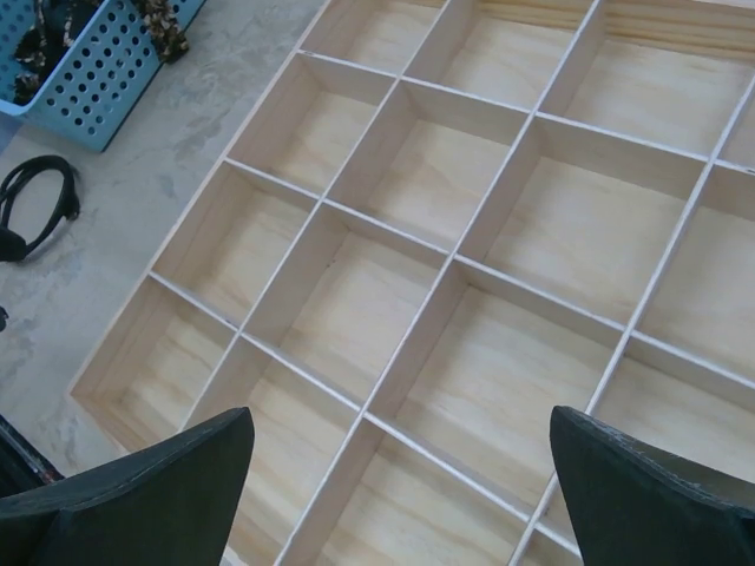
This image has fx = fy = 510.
<question>Quick one: lateral offset from the jaws to the wooden tray at pixel 544,206? (in m) Reply in plain English.</question>
<answer>Compared with the fingertips, the wooden tray at pixel 544,206 sits off to the side by 0.101 metres to the right.</answer>
<question>How much more must the gripper move forward for its fingers to be level with the wooden tray at pixel 544,206? (in m) Reply in plain English.</question>
<answer>Moving straight along its axis, the tool tip reaches the level of the wooden tray at pixel 544,206 after 0.216 metres.</answer>
